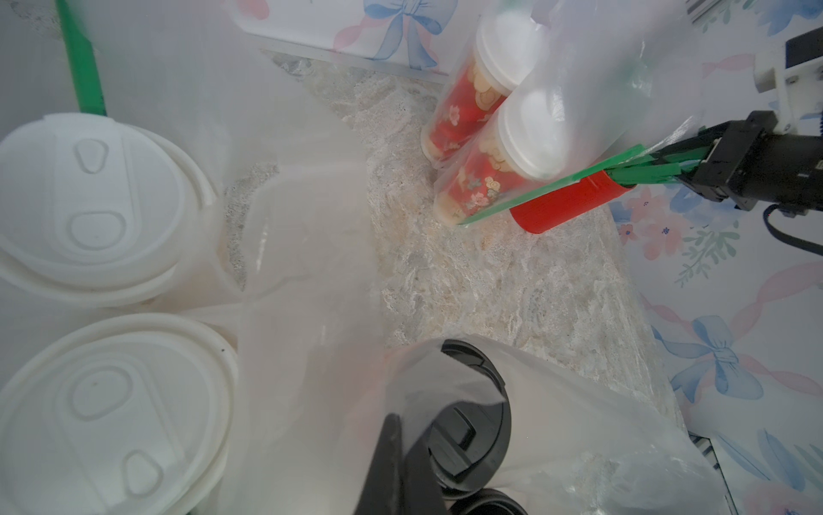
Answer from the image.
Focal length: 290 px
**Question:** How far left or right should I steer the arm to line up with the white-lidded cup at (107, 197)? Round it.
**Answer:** 0.14 m left

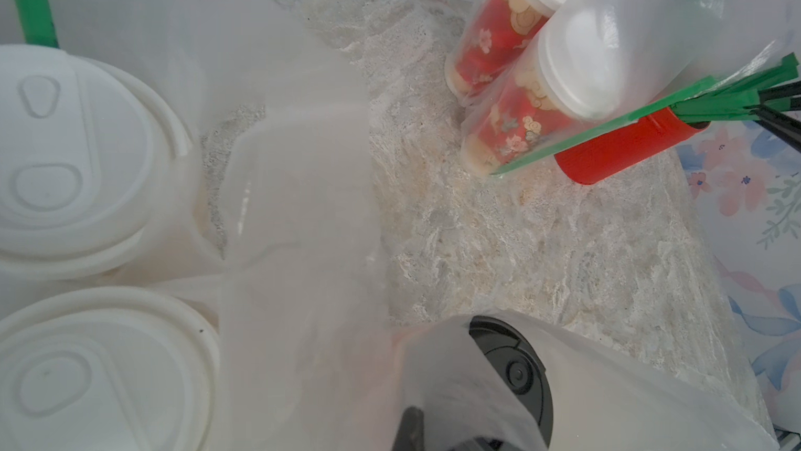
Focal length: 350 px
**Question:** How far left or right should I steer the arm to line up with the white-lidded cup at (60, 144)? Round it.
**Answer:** 0.14 m left

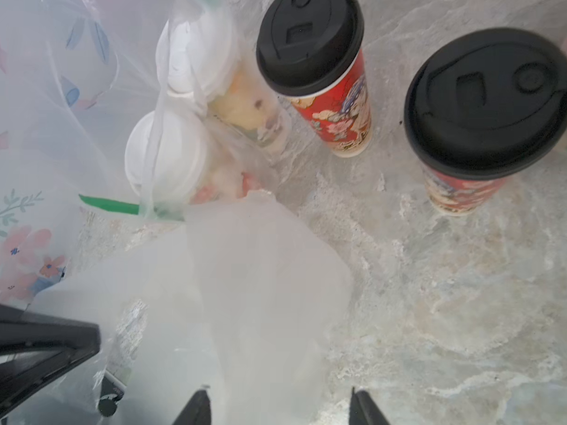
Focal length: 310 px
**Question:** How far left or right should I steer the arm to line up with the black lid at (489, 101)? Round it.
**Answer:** 0.11 m right

